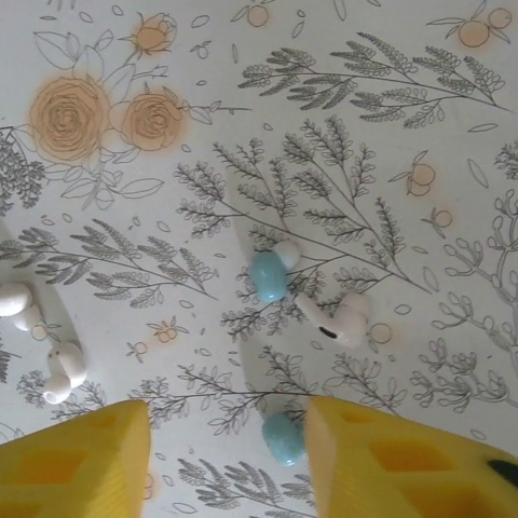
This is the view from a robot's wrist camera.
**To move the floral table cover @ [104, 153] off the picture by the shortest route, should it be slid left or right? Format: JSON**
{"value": "left"}

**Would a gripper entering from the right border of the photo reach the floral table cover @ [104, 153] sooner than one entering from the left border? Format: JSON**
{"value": "no"}

